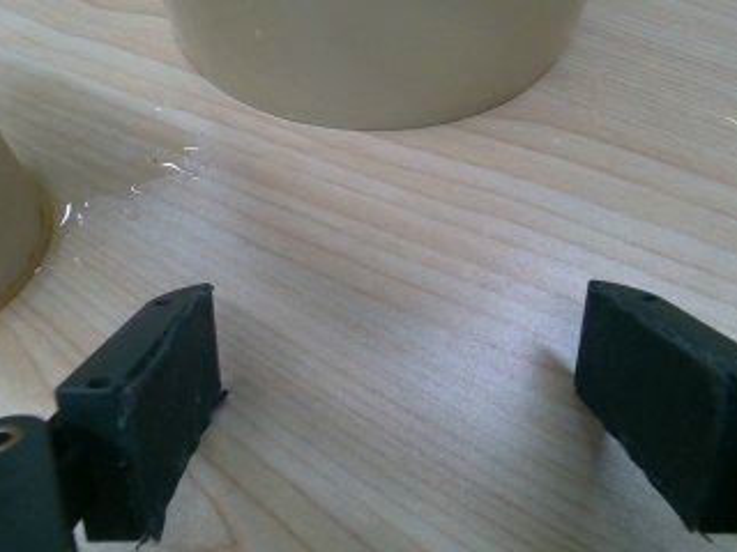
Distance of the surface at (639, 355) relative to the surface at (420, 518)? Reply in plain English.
About 4.8 centimetres.
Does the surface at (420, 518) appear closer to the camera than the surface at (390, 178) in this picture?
Yes.
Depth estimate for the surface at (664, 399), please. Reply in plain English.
It's roughly 6.9 centimetres from the lens.
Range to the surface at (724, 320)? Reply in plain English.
I'd say 11.3 centimetres.
